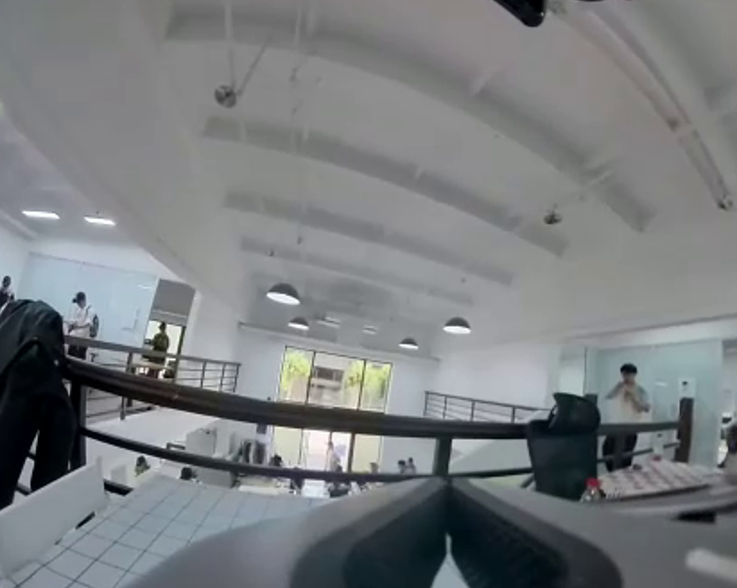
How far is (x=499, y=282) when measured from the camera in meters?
4.81

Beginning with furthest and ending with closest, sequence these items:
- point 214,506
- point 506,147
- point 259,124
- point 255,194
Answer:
point 255,194, point 259,124, point 506,147, point 214,506

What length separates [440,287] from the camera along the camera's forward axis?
5.62 metres

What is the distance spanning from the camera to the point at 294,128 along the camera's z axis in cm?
310.7

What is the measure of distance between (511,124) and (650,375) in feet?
15.44

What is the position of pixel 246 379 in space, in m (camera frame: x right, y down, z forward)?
(-2.682, 1.727, 5.652)

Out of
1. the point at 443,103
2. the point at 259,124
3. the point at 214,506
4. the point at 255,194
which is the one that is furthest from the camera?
the point at 255,194

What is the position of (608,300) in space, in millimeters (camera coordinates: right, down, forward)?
(3273, -54, 2840)

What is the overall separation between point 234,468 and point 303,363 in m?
5.37

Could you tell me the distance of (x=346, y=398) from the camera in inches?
225.09

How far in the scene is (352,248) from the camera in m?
5.01

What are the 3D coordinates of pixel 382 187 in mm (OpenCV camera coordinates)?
(156, -1442, 3668)

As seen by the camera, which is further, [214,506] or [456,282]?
[456,282]

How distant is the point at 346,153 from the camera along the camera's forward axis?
336.3 centimetres

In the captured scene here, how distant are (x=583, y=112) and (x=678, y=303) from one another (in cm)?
239.9

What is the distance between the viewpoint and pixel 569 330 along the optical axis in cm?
335.1

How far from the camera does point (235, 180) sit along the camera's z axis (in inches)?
158.57

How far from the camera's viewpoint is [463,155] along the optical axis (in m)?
2.88

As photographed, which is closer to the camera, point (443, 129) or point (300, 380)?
point (443, 129)

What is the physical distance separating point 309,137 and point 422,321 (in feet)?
15.07

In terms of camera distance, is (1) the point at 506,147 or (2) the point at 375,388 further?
(2) the point at 375,388

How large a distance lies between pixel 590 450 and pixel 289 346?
234.64 inches

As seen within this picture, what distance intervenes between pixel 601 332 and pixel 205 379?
6.72m
